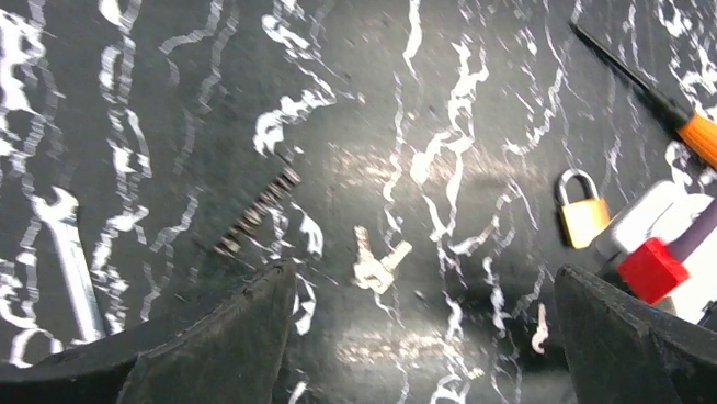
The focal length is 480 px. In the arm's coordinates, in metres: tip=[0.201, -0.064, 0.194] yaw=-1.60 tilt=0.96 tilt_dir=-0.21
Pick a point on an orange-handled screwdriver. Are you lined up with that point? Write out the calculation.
Orange-handled screwdriver: pixel (702, 139)
Where the gripper would land if lowered straight down: (362, 256)
Gap right in the picture: about 0.265 m
Gap up in the picture: about 0.091 m
Picture right, in the arm's axes = (cos(yaw), sin(yaw)) = (cos(-1.60), sin(-1.60)) = (-0.029, -1.000)
Picture up, in the arm's axes = (-sin(yaw), cos(yaw)) = (1.000, -0.029)
Move = gap right * picture right + gap up * picture up = 0.265 * (-0.029, -1.000) + 0.091 * (1.000, -0.029) = (0.083, -0.268) m
New position = tip + move = (0.201, -0.064) + (0.083, -0.268) = (0.284, -0.332) m
Length of the move = sqrt(0.083^2 + (-0.268)^2) = 0.281 m
Lined up (within 0.02 m)? 0.281 >= 0.02, so no
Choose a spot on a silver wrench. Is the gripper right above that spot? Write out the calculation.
Silver wrench: pixel (67, 260)
Where the gripper would land if lowered straight down: (362, 256)
Gap right in the picture: about -0.181 m
Gap up in the picture: about -0.002 m
Picture right, in the arm's axes = (cos(yaw), sin(yaw)) = (cos(-1.60), sin(-1.60)) = (-0.029, -1.000)
Picture up, in the arm's axes = (-sin(yaw), cos(yaw)) = (1.000, -0.029)
Move = gap right * picture right + gap up * picture up = -0.181 * (-0.029, -1.000) + (-0.002) * (1.000, -0.029) = (0.003, 0.181) m
New position = tip + move = (0.201, -0.064) + (0.003, 0.181) = (0.204, 0.117) m
Length of the move = sqrt(0.003^2 + 0.181^2) = 0.181 m
Lined up (within 0.02 m)? 0.181 >= 0.02, so no
